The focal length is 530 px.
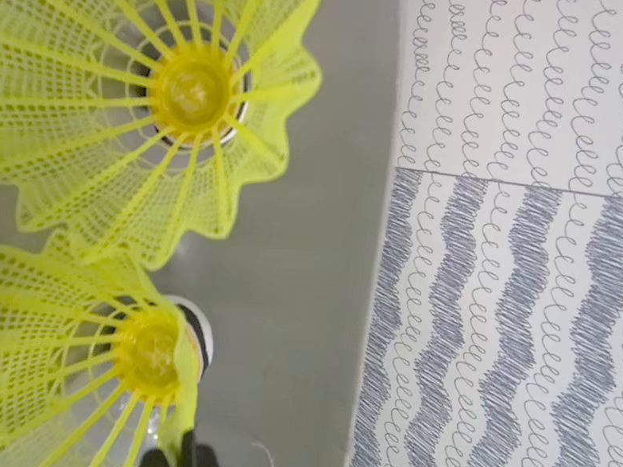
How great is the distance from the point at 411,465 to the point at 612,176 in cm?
30.9

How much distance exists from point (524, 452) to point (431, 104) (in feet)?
1.003

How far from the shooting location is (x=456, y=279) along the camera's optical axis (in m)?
0.563

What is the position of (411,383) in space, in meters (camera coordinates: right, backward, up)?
(0.088, -0.585, -0.135)

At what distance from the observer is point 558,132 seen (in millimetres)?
526

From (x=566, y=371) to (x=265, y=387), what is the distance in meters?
0.442

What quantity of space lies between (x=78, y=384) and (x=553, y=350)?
0.499m

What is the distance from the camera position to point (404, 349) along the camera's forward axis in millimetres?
585

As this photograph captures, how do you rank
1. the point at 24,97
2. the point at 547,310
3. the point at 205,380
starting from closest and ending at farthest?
the point at 24,97
the point at 205,380
the point at 547,310

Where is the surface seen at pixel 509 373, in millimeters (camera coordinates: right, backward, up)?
(166, -557, -114)

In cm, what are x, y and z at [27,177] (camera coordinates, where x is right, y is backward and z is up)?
(-5.5, -9.4, 1.0)

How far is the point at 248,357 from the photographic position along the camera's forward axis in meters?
0.166

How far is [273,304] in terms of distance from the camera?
6.45 inches

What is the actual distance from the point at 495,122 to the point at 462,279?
13.9 cm

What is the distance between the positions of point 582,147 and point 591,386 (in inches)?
7.45

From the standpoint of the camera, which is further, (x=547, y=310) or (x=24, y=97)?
(x=547, y=310)

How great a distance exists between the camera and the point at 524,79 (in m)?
0.529

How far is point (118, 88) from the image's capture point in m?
0.111

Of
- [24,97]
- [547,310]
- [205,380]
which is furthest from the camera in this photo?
[547,310]

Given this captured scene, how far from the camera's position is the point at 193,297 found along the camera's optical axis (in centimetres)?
16.6

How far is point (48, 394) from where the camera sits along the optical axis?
0.365 ft
